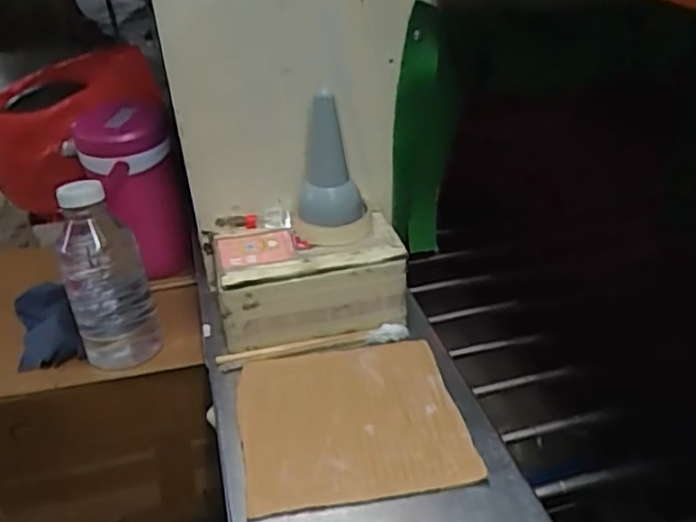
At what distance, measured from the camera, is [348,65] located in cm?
64.8

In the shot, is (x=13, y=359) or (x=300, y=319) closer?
(x=300, y=319)

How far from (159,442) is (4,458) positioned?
181 millimetres

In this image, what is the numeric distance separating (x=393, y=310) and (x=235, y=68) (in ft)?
0.946

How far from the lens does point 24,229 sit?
2.456 metres

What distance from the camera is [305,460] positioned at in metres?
0.526

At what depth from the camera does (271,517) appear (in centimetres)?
49.2

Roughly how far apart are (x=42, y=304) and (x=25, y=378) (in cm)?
13.6

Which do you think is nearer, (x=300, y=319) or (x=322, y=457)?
(x=322, y=457)

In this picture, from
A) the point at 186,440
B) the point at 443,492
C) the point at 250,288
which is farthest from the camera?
the point at 186,440

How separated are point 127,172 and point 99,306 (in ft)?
0.574

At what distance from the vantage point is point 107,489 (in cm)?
84.0

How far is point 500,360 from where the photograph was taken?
72.4 cm

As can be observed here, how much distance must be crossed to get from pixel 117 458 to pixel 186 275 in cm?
26.3

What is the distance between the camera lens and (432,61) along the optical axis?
0.693 m

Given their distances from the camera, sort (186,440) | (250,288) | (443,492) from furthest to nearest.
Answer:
(186,440) > (250,288) > (443,492)

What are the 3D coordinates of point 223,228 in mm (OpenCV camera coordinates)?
(-138, -36, 705)

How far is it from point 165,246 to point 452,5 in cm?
51.6

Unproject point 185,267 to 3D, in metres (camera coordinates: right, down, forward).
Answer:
(-0.234, 0.010, 0.921)

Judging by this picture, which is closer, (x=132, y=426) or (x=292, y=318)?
(x=292, y=318)

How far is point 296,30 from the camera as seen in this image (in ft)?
1.945

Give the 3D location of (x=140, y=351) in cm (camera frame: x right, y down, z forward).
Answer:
(-26.5, 11.5, 81.1)

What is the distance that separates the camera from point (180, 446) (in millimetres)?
837
